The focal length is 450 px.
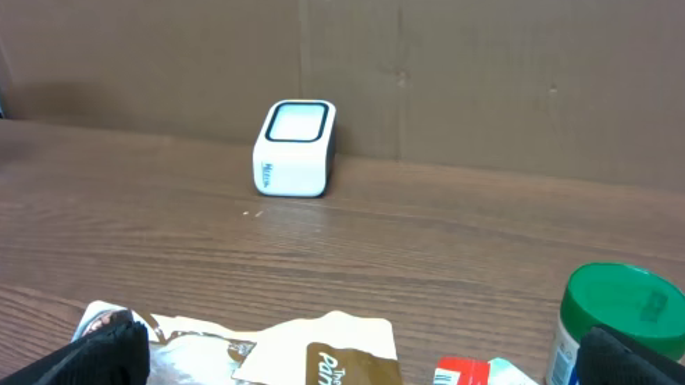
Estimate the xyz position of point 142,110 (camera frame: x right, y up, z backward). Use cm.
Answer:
(-34.8, 14.3, -79.7)

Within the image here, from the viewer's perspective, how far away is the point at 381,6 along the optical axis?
1.856 ft

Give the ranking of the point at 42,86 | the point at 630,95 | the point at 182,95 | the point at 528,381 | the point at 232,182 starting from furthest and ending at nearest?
1. the point at 42,86
2. the point at 182,95
3. the point at 232,182
4. the point at 630,95
5. the point at 528,381

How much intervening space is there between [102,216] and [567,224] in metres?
0.52

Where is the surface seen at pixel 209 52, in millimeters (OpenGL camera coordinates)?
(-203, 215, -693)

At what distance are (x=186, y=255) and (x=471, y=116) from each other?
0.38m

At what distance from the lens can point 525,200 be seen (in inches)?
20.63

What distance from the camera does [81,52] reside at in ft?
2.60

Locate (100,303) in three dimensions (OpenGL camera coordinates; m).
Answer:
(-0.193, -0.089, -0.370)

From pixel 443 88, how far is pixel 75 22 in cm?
63.1

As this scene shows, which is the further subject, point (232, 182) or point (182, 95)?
point (182, 95)

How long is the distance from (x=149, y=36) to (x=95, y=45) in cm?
12.3

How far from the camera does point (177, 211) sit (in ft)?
1.76

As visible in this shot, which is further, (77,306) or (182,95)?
(182,95)

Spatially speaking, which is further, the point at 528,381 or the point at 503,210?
the point at 503,210

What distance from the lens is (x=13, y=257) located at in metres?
0.47

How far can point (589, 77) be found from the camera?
1.674 ft

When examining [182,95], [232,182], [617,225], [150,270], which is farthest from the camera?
[182,95]

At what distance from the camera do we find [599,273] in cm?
26.7

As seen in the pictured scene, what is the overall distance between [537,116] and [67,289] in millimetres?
541

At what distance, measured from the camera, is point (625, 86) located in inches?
19.70

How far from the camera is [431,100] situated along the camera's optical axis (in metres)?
0.59

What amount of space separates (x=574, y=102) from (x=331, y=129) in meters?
0.30
